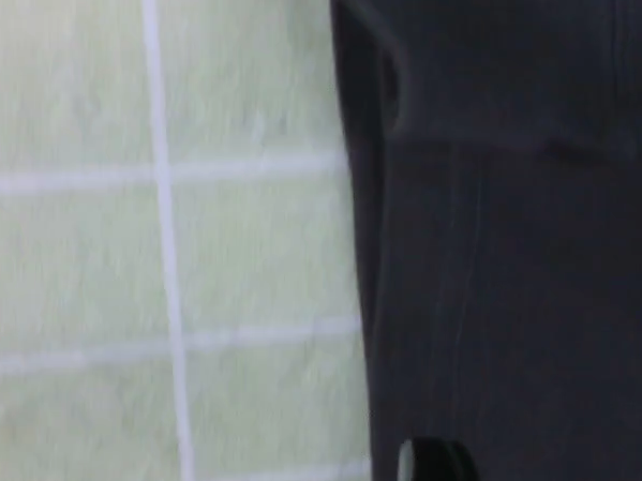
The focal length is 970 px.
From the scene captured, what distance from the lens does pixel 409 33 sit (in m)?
0.20

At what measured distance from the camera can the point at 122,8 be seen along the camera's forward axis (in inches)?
7.19

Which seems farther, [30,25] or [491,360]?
[491,360]

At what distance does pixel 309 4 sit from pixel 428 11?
0.079 ft

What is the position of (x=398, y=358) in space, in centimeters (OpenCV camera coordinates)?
(1.8, 2.7, 22.1)

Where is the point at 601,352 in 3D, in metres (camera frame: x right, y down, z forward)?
(0.066, 0.027, 0.229)

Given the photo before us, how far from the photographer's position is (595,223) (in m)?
0.22

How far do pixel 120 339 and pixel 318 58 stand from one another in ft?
0.24

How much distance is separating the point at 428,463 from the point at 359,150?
0.10 meters

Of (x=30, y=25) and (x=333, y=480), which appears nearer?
(x=30, y=25)

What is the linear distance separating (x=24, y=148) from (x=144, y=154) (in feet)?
0.07

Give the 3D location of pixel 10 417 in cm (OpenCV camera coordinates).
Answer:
(-6.6, 3.8, 20.5)

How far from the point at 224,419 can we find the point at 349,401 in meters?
0.03

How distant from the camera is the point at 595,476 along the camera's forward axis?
0.24 meters

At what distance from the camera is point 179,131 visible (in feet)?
0.63

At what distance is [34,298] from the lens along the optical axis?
197 mm

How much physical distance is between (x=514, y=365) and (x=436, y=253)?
0.114 feet

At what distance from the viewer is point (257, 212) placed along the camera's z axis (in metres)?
0.20

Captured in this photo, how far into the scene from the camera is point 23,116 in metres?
0.18

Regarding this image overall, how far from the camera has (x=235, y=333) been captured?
0.21 meters
